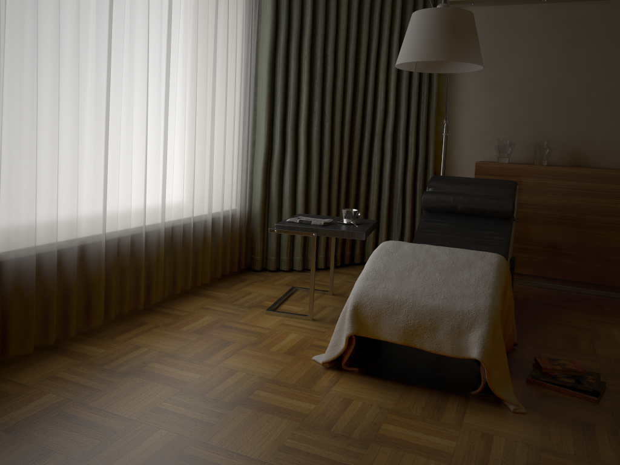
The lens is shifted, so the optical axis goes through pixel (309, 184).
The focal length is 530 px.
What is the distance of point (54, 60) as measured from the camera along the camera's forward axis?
229 cm

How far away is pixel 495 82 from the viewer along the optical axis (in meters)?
4.40

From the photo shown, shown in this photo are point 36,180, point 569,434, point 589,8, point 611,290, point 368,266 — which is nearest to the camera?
point 569,434

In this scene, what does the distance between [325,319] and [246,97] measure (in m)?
1.69

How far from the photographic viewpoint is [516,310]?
335cm

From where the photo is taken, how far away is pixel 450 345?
211 cm

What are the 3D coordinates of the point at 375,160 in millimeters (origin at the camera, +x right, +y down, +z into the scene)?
(527, -190, 4292)

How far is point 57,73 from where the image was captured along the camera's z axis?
2.29 meters

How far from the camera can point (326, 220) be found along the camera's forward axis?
3.10 metres

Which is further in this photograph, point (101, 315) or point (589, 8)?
point (589, 8)

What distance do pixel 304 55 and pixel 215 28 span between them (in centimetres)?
78

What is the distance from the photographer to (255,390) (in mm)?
2128

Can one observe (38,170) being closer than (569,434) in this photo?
No

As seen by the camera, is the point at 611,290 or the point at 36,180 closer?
the point at 36,180

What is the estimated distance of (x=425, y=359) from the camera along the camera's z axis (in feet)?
8.25

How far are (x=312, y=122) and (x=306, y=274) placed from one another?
114 cm

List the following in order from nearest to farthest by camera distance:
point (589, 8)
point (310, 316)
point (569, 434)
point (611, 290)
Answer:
1. point (569, 434)
2. point (310, 316)
3. point (611, 290)
4. point (589, 8)

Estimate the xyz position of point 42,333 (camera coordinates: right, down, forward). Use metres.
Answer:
(-1.18, 0.66, 2.37)

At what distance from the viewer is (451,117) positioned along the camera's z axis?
4.56m

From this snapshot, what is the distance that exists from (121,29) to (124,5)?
0.41ft

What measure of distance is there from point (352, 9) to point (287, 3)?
1.77ft

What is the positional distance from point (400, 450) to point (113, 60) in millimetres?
2137

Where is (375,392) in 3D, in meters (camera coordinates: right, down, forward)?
(0.27, 0.84, 2.16)
